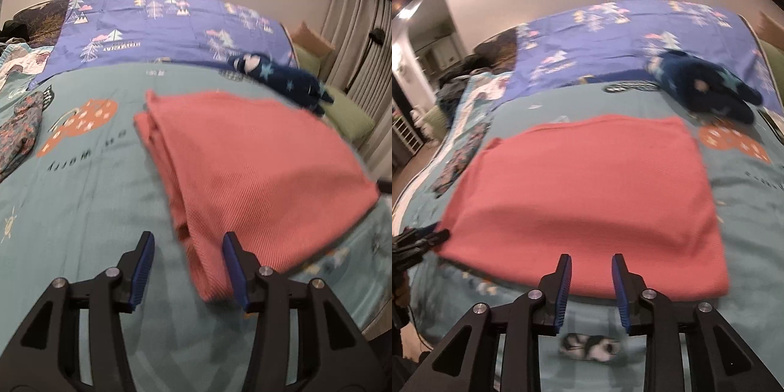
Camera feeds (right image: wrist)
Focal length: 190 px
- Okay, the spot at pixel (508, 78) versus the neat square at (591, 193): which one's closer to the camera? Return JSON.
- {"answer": "neat square at (591, 193)"}
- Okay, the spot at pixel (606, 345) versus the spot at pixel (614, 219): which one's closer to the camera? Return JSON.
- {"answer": "spot at pixel (606, 345)"}
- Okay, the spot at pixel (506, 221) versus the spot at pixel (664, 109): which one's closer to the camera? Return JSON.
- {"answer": "spot at pixel (506, 221)"}
